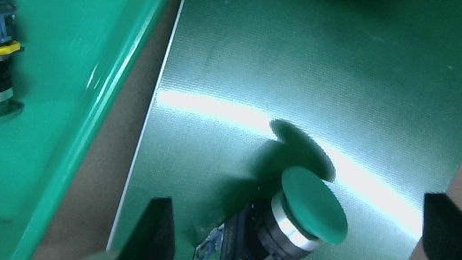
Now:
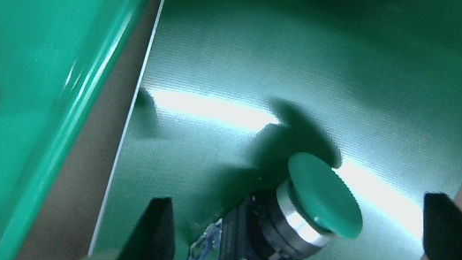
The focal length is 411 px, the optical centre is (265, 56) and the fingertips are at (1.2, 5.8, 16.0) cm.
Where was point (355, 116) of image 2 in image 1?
[346, 132]
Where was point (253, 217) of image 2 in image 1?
[250, 223]
